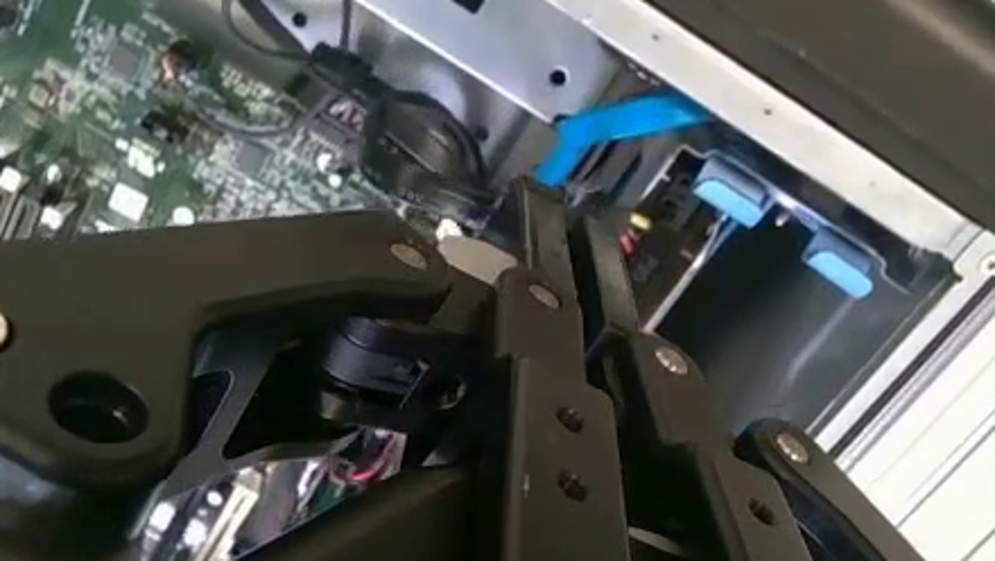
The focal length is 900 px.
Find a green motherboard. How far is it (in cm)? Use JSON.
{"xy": [68, 89], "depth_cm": 35.0}
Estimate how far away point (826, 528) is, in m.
0.110
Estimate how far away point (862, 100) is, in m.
0.182
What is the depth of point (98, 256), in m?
0.085
